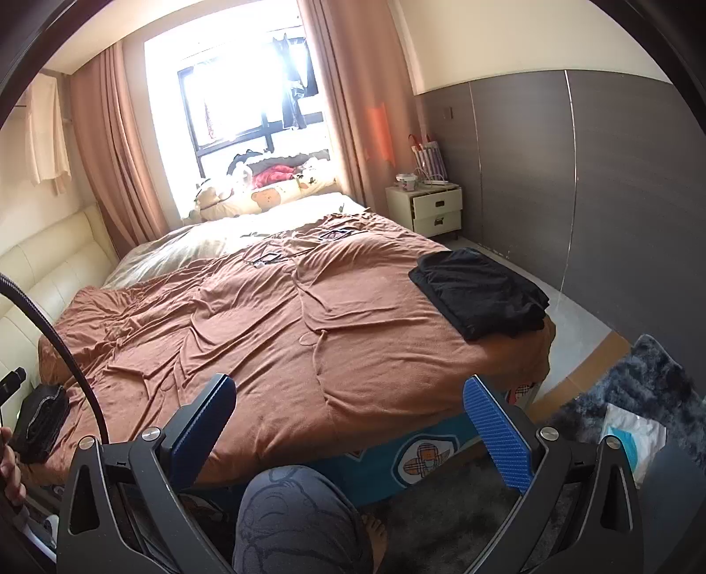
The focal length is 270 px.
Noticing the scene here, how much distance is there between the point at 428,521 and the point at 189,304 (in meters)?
0.880

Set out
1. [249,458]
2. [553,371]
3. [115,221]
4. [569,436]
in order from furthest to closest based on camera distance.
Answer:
1. [115,221]
2. [553,371]
3. [569,436]
4. [249,458]

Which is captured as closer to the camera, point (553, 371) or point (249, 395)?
point (249, 395)

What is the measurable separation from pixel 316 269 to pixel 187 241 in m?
0.756

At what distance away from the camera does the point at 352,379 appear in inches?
17.41

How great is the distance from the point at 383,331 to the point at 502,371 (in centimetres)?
23.7

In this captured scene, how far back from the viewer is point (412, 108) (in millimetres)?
1388

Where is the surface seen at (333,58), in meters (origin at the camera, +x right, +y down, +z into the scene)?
(-0.091, -1.292, 1.098)

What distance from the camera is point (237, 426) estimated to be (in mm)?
386

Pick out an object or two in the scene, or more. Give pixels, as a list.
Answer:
- plastic bag (631, 435)
- dark shaggy rug (636, 398)
- white nightstand (437, 208)

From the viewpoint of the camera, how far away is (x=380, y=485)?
45.4 cm

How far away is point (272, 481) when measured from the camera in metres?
0.260

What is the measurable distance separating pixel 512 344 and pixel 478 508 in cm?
46.0

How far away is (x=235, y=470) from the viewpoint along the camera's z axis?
13.76 inches

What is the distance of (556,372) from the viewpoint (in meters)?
0.775

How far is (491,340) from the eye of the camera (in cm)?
45.7

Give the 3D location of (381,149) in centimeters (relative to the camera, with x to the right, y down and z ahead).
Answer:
(17.8, -84.3, 144.1)

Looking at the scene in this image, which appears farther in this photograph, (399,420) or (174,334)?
(174,334)
